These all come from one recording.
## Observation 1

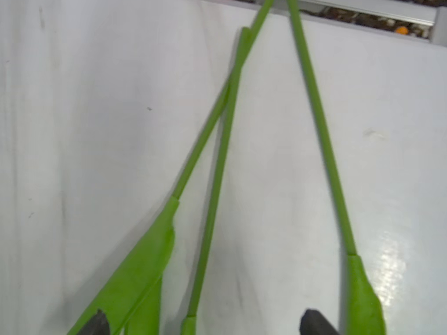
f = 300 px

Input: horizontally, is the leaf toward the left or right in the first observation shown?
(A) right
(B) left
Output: B
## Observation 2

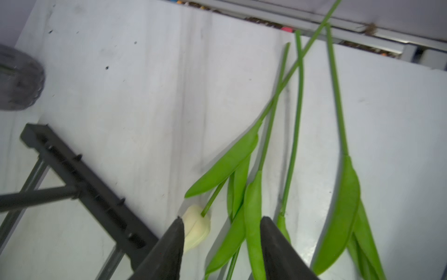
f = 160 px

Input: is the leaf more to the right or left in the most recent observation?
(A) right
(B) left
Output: A
